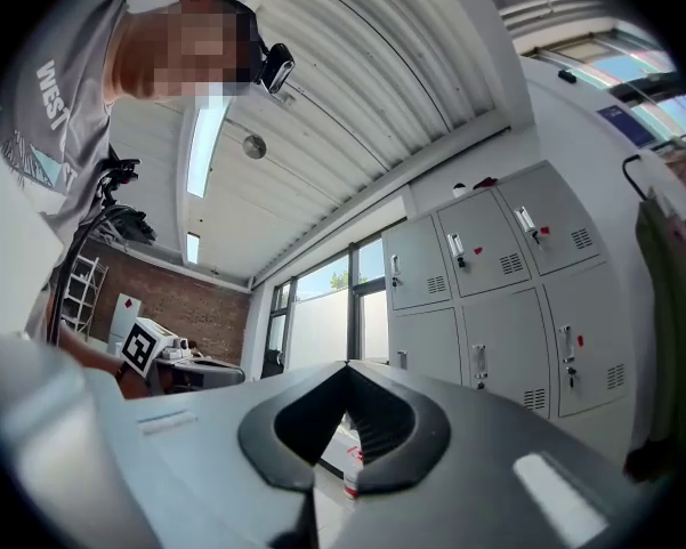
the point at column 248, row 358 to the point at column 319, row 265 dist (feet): 10
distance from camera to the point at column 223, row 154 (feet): 5
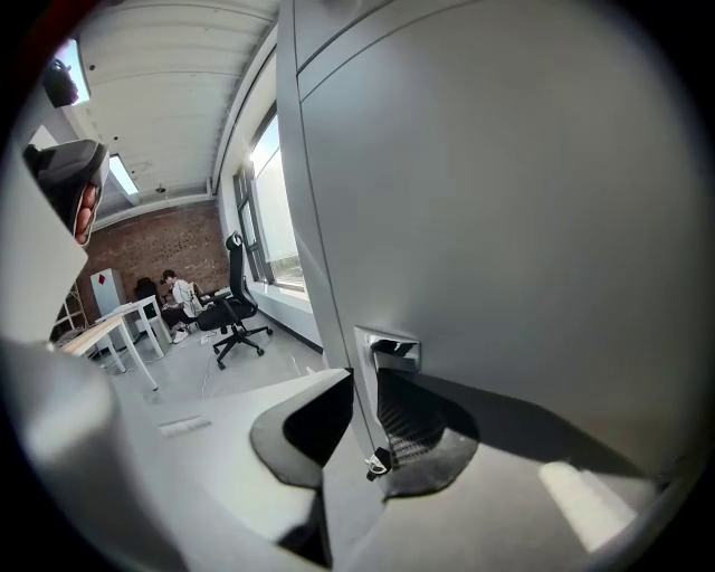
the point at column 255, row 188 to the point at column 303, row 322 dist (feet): 7
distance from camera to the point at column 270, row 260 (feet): 8
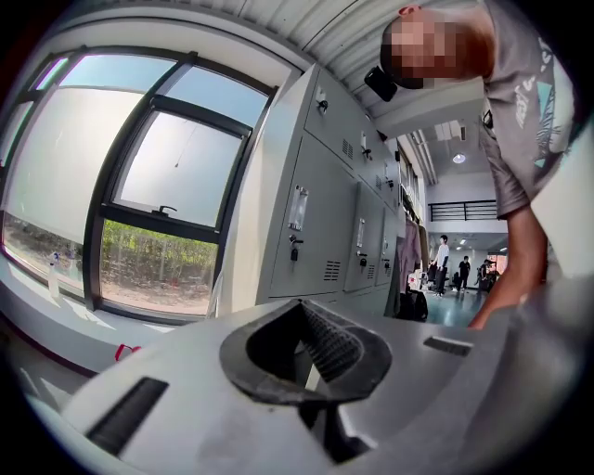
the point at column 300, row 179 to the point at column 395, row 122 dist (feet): 6
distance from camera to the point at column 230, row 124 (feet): 3
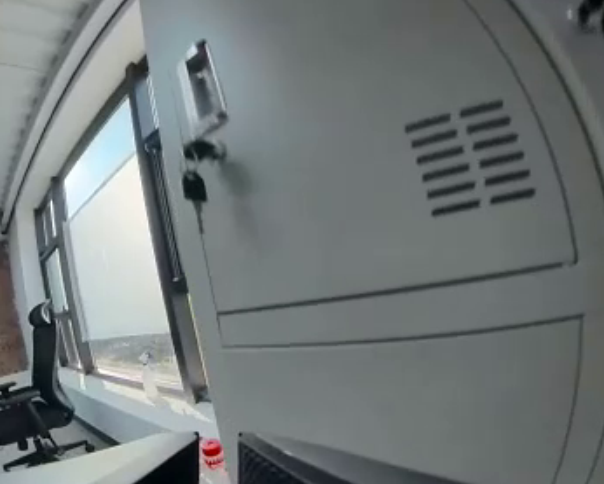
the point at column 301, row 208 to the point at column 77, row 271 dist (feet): 9
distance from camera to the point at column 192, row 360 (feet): 4
